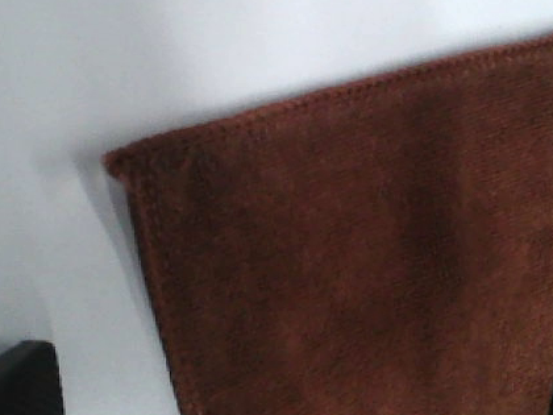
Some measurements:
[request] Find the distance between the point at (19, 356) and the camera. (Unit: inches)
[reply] That's 4.3 in.
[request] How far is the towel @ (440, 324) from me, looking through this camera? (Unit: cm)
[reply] Depth: 15.7 cm.
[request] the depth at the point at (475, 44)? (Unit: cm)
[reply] Depth: 15.6 cm.
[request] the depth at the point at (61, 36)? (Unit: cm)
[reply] About 12.6 cm.
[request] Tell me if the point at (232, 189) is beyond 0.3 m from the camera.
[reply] no
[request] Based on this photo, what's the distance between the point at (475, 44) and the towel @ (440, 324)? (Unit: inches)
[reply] approx 2.7 in
